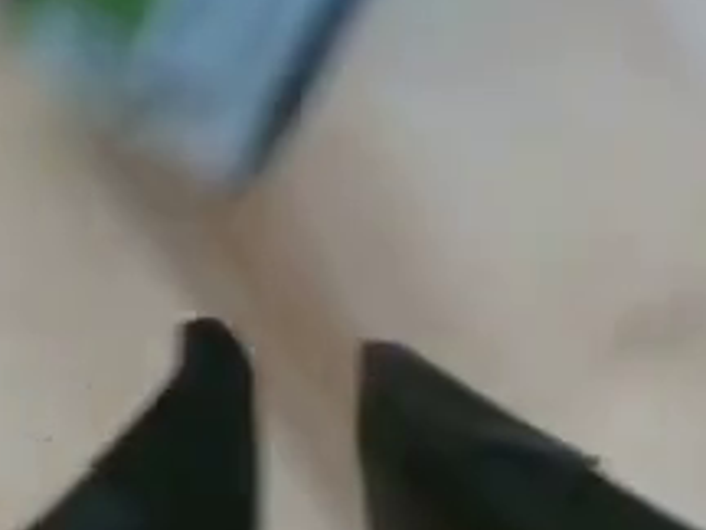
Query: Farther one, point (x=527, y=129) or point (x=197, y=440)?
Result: Point (x=527, y=129)
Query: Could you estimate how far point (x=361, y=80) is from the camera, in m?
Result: Approximately 0.162 m
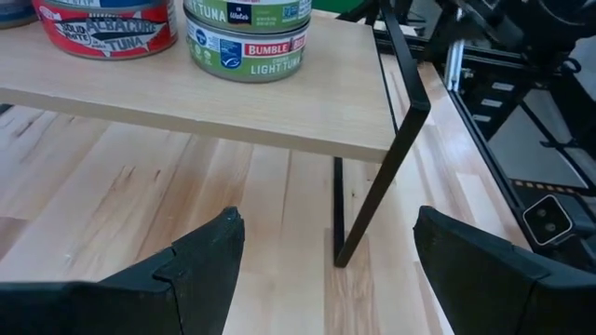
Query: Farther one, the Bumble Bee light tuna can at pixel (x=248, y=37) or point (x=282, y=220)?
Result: Point (x=282, y=220)
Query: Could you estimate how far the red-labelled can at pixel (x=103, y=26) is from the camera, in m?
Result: Approximately 0.201 m
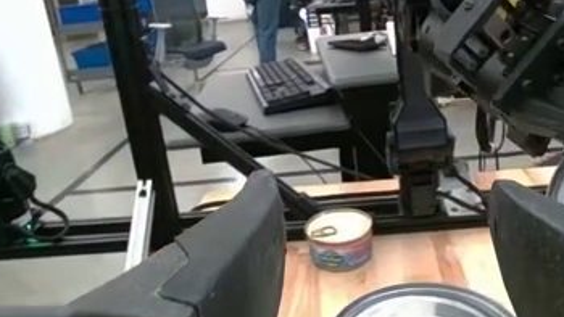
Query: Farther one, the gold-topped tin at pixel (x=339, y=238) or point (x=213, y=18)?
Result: Point (x=213, y=18)
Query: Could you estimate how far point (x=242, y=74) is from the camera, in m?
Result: Approximately 1.550 m
